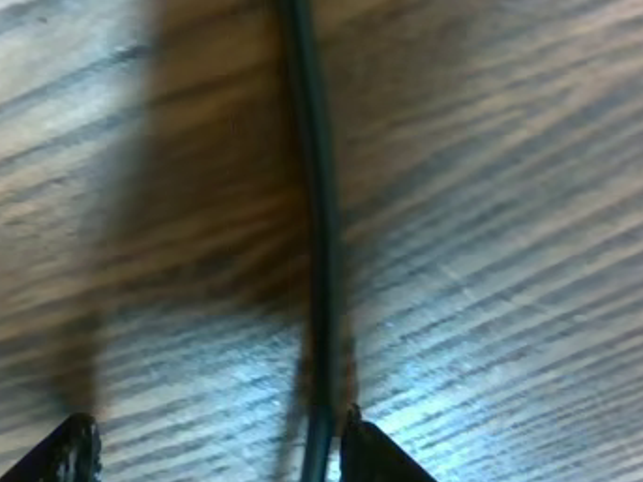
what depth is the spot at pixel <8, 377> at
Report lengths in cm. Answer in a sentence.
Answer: The spot at pixel <8, 377> has a depth from the camera of 9.0 centimetres.
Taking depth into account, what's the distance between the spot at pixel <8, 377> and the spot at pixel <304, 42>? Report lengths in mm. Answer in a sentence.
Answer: The segment joining the spot at pixel <8, 377> and the spot at pixel <304, 42> has a length of 68 millimetres.
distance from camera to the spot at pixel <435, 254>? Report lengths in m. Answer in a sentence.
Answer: Relative to the camera, the spot at pixel <435, 254> sits at a depth of 0.090 metres.
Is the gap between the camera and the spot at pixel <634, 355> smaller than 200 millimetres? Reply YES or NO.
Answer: YES
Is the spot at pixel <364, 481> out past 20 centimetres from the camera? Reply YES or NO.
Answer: NO
